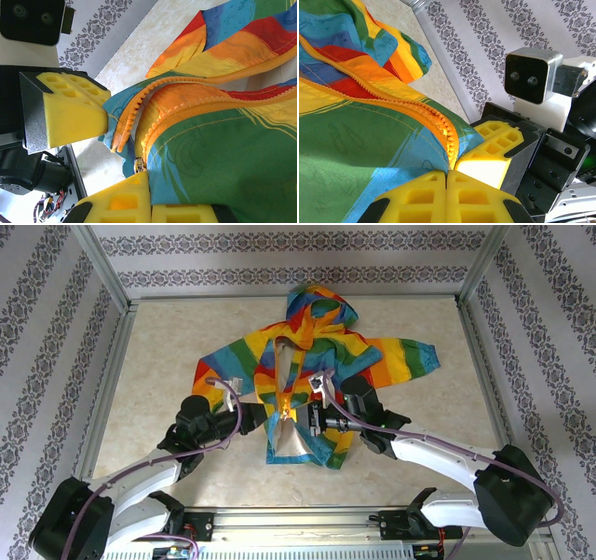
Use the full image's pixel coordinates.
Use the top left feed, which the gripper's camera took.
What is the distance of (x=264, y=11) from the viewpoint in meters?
0.290

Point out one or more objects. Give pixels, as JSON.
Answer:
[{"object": "small metal slider", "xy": [140, 165]}]

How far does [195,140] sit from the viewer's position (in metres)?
0.071

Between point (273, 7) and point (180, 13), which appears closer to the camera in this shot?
point (273, 7)

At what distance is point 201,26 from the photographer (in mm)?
369

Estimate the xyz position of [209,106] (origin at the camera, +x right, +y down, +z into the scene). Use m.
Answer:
(0.028, -0.003, 0.083)

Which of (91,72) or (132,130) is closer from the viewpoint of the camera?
(132,130)

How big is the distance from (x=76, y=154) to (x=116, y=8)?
1.609 feet

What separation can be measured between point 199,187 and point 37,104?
0.102 metres

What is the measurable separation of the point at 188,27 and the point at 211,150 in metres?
0.388

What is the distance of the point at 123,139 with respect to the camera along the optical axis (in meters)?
0.105

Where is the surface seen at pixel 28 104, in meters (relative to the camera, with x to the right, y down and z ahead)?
(-0.077, -0.006, 0.117)

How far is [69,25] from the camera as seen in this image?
163 mm

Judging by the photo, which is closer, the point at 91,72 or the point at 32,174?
the point at 32,174

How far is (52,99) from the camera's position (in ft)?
0.341

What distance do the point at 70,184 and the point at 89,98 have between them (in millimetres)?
344

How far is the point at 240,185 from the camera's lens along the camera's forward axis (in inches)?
2.38

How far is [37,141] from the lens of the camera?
117 mm
